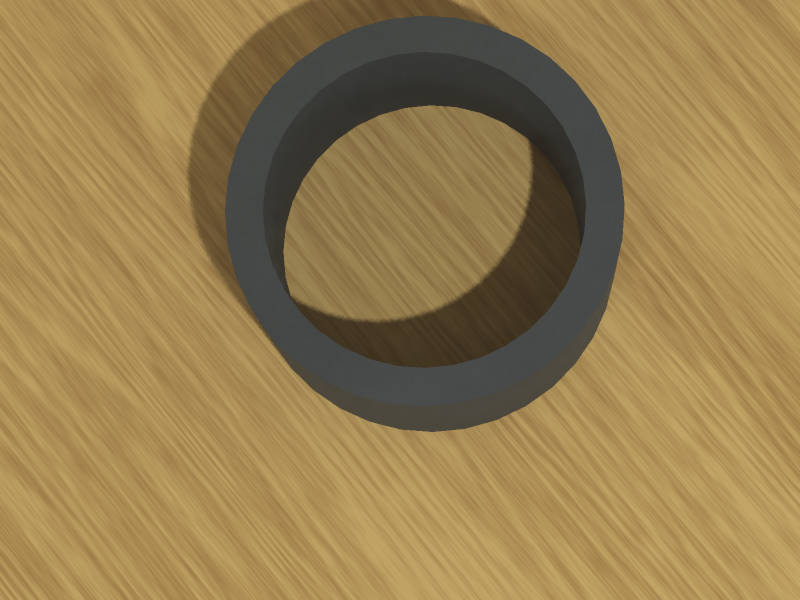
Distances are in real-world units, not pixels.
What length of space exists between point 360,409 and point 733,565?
10.0 cm

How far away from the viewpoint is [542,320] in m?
0.53

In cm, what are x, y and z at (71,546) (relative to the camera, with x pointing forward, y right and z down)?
(57.1, -8.3, 6.2)

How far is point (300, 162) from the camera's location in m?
0.57

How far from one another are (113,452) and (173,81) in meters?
0.10

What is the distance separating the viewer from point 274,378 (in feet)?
1.89

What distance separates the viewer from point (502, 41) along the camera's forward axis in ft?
1.77

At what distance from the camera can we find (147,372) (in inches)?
22.74

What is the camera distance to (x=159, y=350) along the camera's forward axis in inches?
22.78

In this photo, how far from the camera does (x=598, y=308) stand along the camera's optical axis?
1.742 ft

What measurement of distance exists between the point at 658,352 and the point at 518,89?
0.258ft

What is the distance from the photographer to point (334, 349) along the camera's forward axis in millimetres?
527

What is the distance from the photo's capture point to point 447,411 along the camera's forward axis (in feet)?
1.76

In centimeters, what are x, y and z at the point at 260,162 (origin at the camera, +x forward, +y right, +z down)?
(53.6, -3.3, -3.3)

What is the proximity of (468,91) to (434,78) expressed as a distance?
0.01 m

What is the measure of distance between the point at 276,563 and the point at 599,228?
0.12 metres

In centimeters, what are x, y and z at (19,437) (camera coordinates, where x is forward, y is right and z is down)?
(57.6, -9.7, 3.5)

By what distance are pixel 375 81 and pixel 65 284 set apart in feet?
0.32
